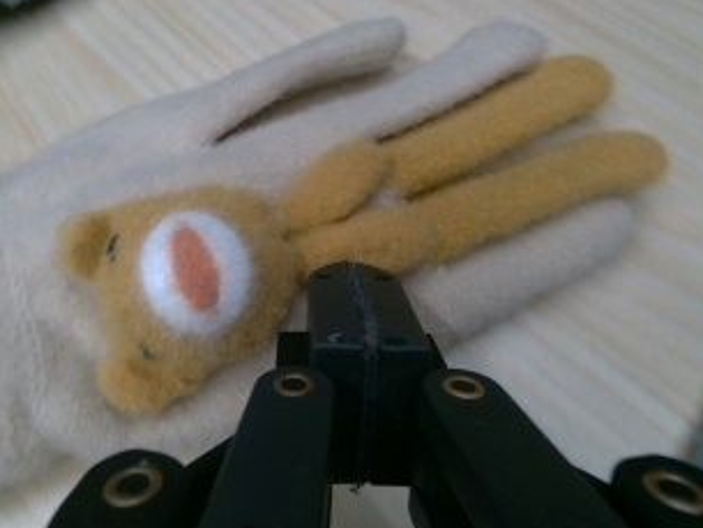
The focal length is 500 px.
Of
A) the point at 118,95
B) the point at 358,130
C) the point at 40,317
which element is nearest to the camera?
the point at 40,317

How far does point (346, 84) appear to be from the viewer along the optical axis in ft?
0.473

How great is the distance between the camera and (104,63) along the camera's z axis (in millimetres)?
144

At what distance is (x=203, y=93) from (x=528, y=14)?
101mm

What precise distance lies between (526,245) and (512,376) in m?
0.031

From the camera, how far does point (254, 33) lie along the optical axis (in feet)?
0.493

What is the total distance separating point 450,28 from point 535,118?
0.140 feet

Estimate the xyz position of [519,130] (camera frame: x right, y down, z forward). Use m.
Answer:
(0.042, -0.034, 0.132)

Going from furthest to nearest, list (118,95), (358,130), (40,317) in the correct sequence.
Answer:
(118,95), (358,130), (40,317)

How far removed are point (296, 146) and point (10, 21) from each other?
113 mm

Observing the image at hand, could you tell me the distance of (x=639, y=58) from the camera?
15.1 centimetres

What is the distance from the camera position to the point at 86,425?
86 mm

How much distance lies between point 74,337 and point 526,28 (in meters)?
0.138

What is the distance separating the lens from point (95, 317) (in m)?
0.096

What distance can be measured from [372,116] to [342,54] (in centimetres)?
3.0

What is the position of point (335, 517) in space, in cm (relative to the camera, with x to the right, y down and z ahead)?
(-0.3, 5.0, 9.7)

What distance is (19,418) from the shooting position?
0.090 meters

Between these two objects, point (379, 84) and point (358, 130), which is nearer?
point (358, 130)

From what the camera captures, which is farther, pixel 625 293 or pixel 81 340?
pixel 625 293

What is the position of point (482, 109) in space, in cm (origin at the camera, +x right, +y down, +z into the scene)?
(3.3, -3.9, 13.1)

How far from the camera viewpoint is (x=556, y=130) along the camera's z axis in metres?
0.141

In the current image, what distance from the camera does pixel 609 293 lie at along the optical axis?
122mm
